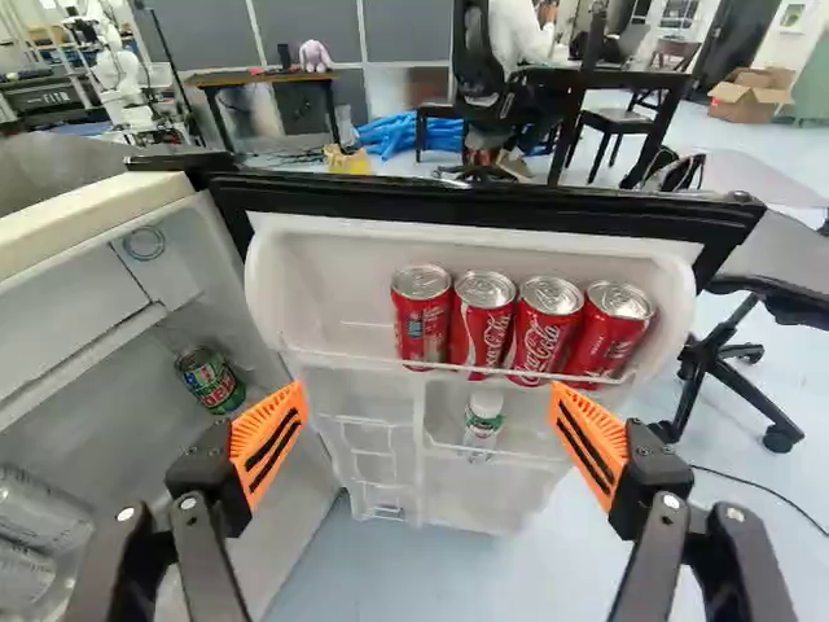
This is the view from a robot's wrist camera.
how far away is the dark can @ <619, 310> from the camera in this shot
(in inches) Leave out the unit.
10.0
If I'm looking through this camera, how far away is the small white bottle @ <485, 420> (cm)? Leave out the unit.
38.9
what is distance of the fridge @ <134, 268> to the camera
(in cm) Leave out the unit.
32.9
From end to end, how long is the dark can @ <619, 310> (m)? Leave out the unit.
0.087
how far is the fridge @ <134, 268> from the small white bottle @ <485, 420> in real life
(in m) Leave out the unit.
0.434
